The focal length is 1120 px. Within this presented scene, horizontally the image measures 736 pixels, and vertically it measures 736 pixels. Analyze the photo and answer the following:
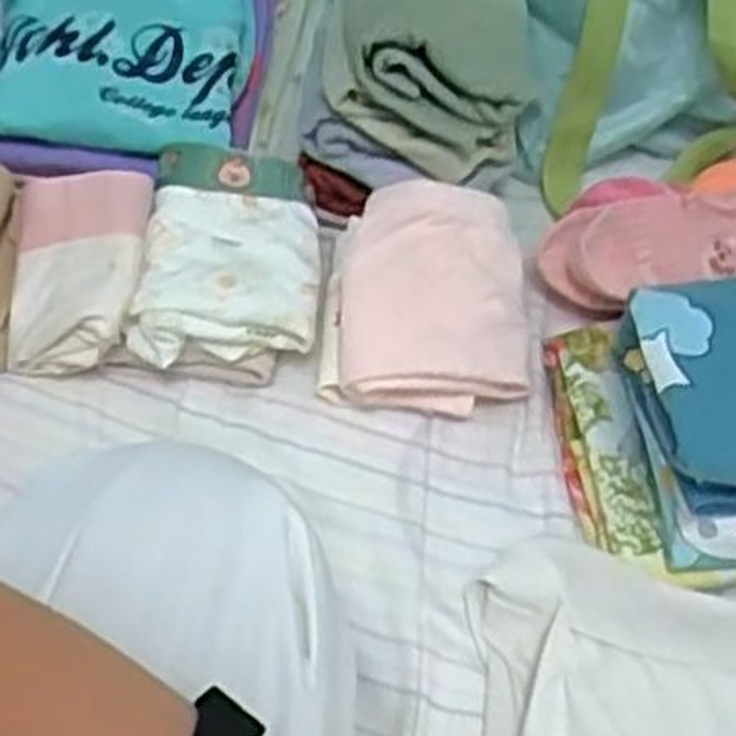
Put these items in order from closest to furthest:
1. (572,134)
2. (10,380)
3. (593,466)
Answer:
1. (593,466)
2. (10,380)
3. (572,134)

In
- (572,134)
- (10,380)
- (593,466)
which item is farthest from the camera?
(572,134)

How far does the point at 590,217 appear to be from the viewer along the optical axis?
22.29 inches

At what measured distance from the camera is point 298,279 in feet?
1.78

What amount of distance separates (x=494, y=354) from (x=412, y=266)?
0.06 meters

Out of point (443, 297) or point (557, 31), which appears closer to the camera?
point (443, 297)

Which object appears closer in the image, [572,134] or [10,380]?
[10,380]

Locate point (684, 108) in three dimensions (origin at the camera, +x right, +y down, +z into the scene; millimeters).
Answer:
(171, -140, 627)

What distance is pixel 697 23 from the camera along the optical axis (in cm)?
61.1

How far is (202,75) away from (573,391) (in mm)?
265

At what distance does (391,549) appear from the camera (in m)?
0.52

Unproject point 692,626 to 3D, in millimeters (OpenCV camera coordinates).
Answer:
(137, 109, 477)

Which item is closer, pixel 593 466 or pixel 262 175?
pixel 593 466

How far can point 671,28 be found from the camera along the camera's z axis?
2.001 ft

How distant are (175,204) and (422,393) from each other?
0.16 metres

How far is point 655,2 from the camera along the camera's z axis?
1.972 ft

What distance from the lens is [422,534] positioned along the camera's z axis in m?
0.52

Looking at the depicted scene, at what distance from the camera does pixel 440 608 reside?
0.50 metres

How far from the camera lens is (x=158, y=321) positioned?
530mm

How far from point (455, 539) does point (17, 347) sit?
235 mm

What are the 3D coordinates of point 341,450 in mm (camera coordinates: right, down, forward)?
(-13, 40, 543)

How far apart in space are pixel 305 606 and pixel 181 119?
311 millimetres

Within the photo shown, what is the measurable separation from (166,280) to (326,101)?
119 millimetres
